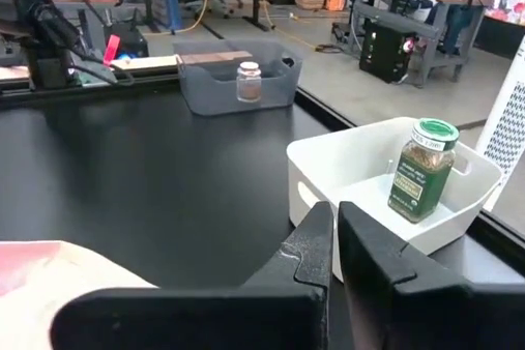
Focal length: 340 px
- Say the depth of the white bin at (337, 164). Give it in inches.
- 15.2 in
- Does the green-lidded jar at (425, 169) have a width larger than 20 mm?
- yes
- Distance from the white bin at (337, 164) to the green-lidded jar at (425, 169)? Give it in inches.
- 3.9 in
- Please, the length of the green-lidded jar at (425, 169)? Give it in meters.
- 0.112 m
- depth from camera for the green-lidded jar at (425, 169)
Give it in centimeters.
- 33.7 cm
